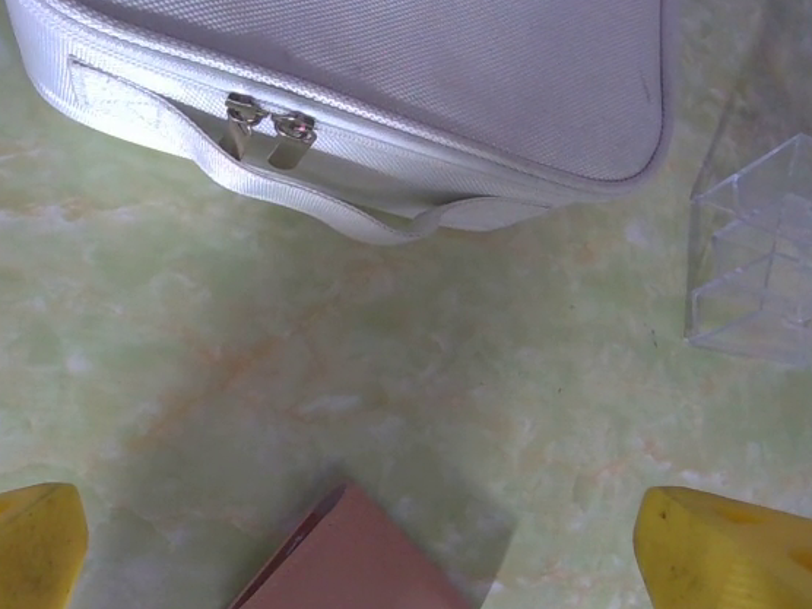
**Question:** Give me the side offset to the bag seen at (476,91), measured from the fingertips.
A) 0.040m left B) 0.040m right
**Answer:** B)

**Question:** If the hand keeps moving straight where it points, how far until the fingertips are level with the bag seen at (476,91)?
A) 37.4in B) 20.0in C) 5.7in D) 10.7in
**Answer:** C)

